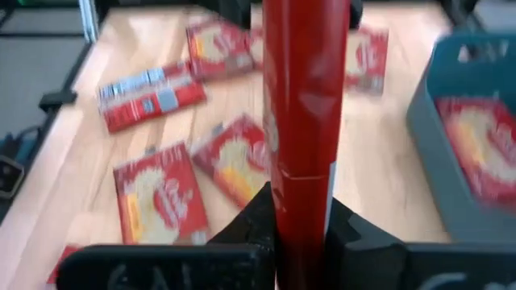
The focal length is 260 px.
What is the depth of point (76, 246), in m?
0.311
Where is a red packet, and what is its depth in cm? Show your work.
Location: (164, 218)
Edge pixels: (119, 211), (199, 191)
Size in pixels = √((199 - 119)² + (211 - 191)²) = 82 px
Actual size ≈ 10.2 cm
Depth = focal length × actual size / size in pixels = 260 × 10.2 / 82 = 32.3 cm
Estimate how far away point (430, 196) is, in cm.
33.4
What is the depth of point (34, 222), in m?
0.327
